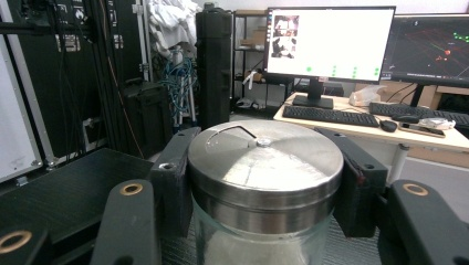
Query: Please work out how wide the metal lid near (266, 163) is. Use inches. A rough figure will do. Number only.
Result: 2
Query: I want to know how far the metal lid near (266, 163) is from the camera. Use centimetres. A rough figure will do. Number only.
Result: 7
